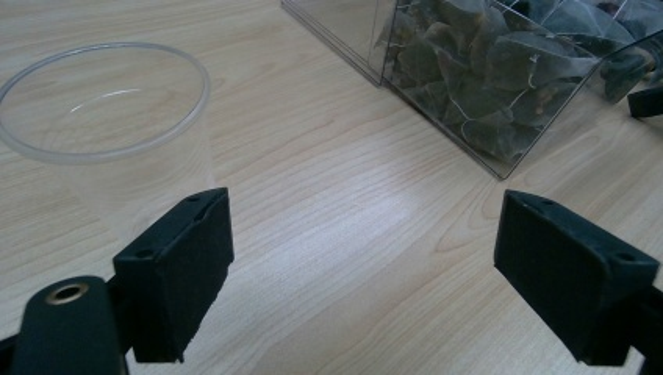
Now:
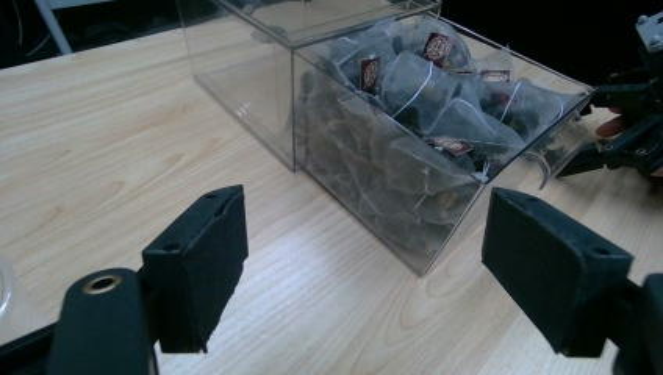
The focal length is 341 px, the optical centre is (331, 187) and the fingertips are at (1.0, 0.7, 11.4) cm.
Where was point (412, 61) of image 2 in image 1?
out of view
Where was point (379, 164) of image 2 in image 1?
[478, 66]
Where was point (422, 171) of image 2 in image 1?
[530, 59]
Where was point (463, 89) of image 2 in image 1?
out of view
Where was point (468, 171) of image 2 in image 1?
[582, 54]
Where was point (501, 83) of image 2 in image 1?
out of view
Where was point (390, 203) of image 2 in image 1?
[483, 105]
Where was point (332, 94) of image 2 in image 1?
out of view
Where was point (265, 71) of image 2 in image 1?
out of view
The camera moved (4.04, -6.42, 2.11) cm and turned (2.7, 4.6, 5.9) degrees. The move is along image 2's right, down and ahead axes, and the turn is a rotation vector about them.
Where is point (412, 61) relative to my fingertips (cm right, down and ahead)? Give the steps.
Same point in image 1: out of view, so can't triangulate
Depth by eye ≈ 19.6 cm
Right of the camera = (x - centre x) × depth / focal length = (412 - 331) × 19.6 / 341 = 4.7 cm
Down from the camera = (y - centre y) × depth / focal length = (61 - 187) × 19.6 / 341 = -7.2 cm
From the fingertips = (right, down, depth) - fingertips = (4.7, -7.2, 19.6) - (1.0, 0.7, 11.4) = (3.7, -7.9, 8.2) cm
Would the fingertips close on that exact spot? no
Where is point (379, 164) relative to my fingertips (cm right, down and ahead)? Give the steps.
Same point in image 1: (478, 66)
Lens distortion: small
Without the rotation = (478, 66) rotated by (-2.7, -4.6, -5.9) degrees = (433, 75)
Disparity in y = 75 - 164 = -89 px
Pixels from centre = 75 - 187 = -112 px
Depth = (focal length × move down - pixels from centre × move ahead) / disparity = (341 × (-6.42) - (-112) × 2.11) / (-89) = (-2189.22 - (-236.32)) / (-89) = -1952.9 / (-89) = 21.9 cm
Right of the camera = (x - centre x) × depth / focal length = (379 - 331) × 21.9 / 341 = 3.1 cm
Down from the camera = (y - centre y) × depth / focal length = (164 - 187) × 21.9 / 341 = -1.5 cm
From the fingertips = (right, down, depth) - fingertips = (3.1, -1.5, 21.9) - (1.0, 0.7, 11.4) = (2.1, -2.2, 10.5) cm
Would the fingertips close on that exact spot? no
